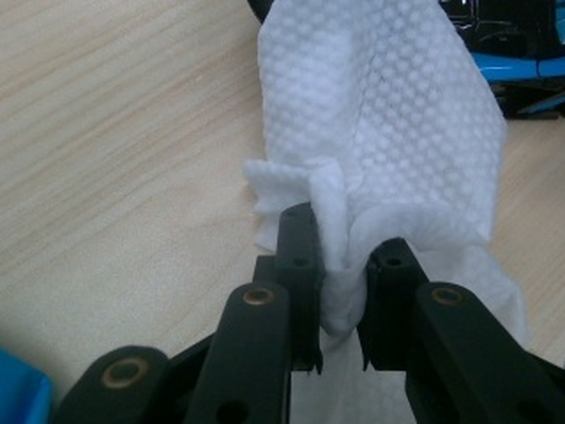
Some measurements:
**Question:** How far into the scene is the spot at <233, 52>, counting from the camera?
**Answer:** Somewhere near 13.5 cm.

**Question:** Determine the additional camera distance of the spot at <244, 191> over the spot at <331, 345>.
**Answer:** The spot at <244, 191> is 2.8 cm farther back.

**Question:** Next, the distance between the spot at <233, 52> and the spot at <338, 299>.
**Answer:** It's about 9.6 cm.

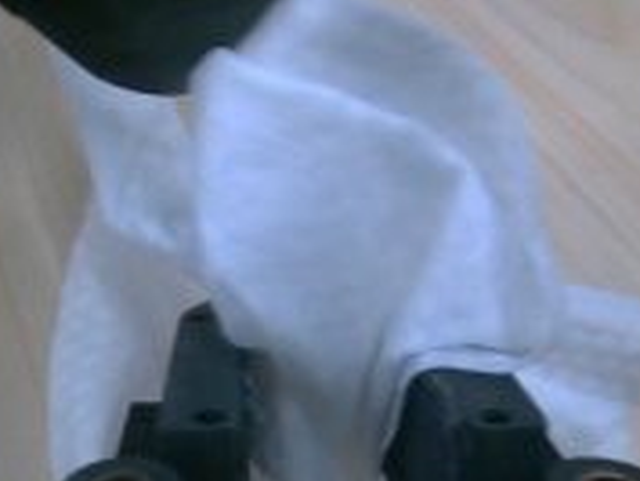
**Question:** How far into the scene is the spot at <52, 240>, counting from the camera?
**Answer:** Somewhere near 15.4 cm.

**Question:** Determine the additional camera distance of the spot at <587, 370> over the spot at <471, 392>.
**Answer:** The spot at <587, 370> is 4.1 cm farther back.

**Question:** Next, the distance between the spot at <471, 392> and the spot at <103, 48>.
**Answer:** It's about 4.8 cm.

